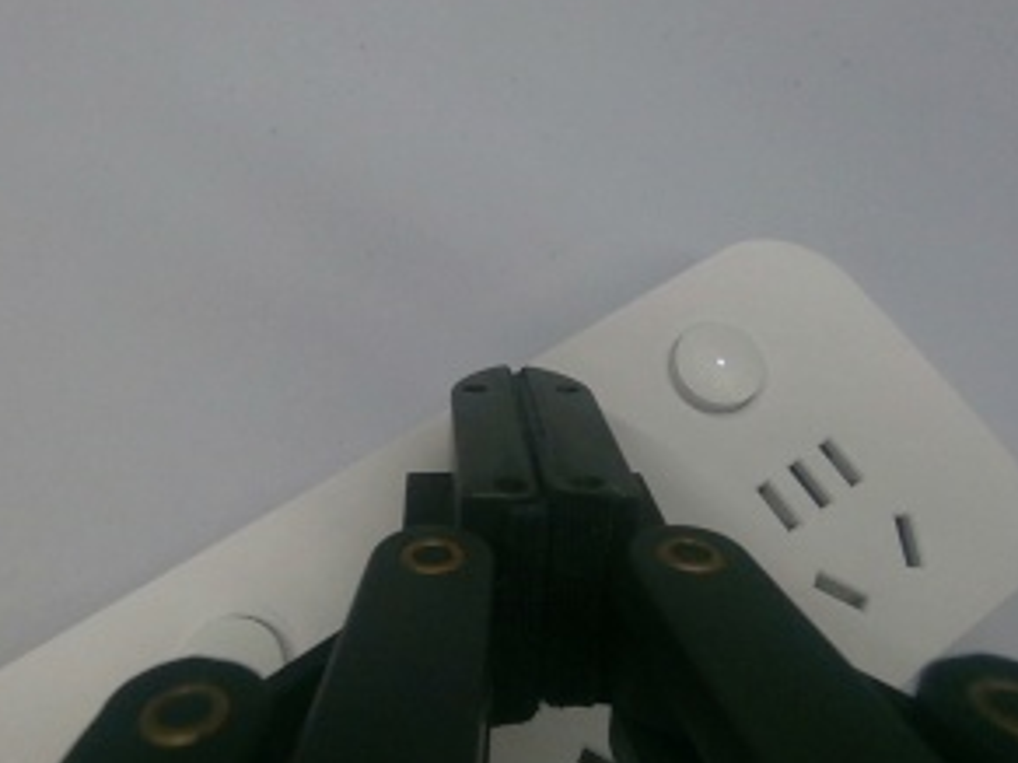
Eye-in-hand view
Question: Suppose the power strip near <897, 435> is pushed on its left side, camera view. Does it slide toward the round button near <718, 365>?
A) yes
B) no
Answer: B)

Question: Drawing a vertical divider line midway between the power strip near <897, 435> and the round button near <718, 365>, which side of it is the round button near <718, 365> on, right or left?
A) left
B) right
Answer: A)

